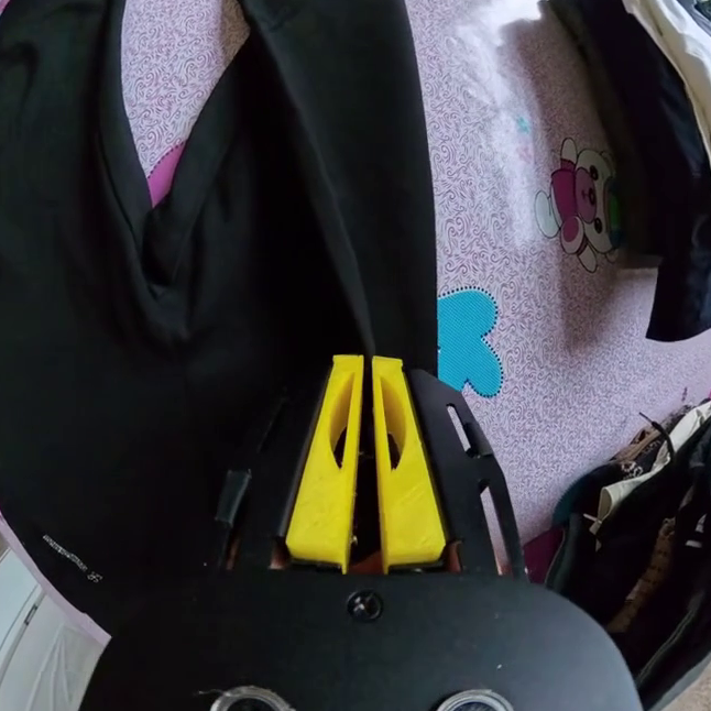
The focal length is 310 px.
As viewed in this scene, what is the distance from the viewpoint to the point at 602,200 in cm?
20.2

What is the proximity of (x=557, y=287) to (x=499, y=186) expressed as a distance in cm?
9.2

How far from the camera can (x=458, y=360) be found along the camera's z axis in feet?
0.681

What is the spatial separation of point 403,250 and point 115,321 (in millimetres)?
173

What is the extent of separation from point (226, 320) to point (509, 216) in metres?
0.200

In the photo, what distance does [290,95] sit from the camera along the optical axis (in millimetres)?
129

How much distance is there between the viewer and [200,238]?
14.8 cm

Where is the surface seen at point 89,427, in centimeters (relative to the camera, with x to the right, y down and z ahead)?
(-17.5, 4.6, 15.4)

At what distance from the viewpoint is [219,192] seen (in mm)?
146

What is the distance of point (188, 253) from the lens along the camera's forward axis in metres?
0.148

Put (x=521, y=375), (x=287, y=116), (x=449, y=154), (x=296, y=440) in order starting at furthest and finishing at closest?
(x=521, y=375) → (x=449, y=154) → (x=287, y=116) → (x=296, y=440)

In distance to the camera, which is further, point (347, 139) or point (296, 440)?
point (347, 139)

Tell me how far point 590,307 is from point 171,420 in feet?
1.093

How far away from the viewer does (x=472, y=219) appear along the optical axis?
187 mm

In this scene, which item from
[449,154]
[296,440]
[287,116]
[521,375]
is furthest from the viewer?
[521,375]

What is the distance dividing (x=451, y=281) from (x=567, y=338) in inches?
4.85

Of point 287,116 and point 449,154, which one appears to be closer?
point 287,116

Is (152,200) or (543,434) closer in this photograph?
(152,200)

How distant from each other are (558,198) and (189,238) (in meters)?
0.263

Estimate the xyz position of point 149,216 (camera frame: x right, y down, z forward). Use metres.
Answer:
(-0.113, -0.077, 0.137)

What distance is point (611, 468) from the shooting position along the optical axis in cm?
23.2

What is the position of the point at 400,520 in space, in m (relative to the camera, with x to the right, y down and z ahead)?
(0.010, 0.037, 0.064)

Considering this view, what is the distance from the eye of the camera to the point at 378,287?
0.174 meters
